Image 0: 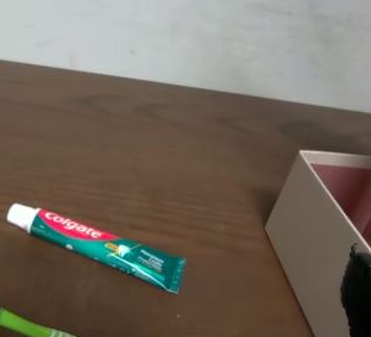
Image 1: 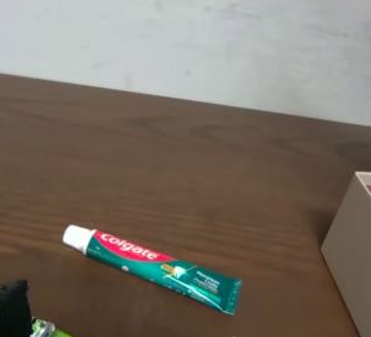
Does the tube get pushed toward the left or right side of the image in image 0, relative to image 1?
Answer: Left.
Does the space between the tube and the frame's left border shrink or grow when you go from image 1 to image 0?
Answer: Shrink.
